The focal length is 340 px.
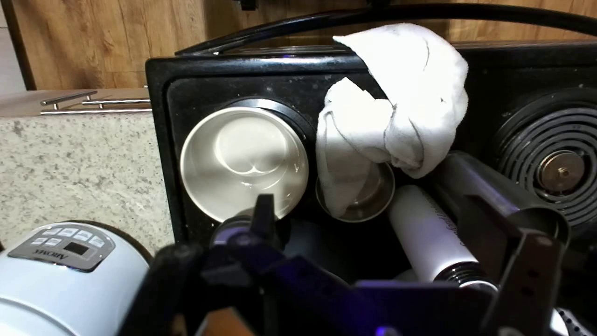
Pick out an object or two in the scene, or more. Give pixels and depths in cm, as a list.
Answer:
- beige bowl [242, 164]: 49.7 cm
- white towel [415, 102]: 41.3 cm

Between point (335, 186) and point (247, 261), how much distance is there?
36.9cm

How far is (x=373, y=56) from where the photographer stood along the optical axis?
17.50 inches

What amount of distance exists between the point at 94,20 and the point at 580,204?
157.0 cm

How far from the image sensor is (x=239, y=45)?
48.2cm

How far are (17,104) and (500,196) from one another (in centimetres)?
76.2

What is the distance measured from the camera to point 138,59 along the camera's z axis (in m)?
1.38

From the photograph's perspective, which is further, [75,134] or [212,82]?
[75,134]

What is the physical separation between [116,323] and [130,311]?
19.64 inches

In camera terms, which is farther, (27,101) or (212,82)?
(27,101)

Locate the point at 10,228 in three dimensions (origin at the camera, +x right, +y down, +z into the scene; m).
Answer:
(-0.507, 0.104, 0.598)

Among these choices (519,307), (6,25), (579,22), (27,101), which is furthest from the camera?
(6,25)

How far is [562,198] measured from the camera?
500 millimetres

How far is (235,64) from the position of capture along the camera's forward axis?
0.45m

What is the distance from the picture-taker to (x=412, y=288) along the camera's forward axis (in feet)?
0.31

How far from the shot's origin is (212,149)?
485mm

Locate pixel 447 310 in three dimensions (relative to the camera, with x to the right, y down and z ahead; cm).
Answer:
(3.7, 3.6, 8.7)

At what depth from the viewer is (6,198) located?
0.58 meters
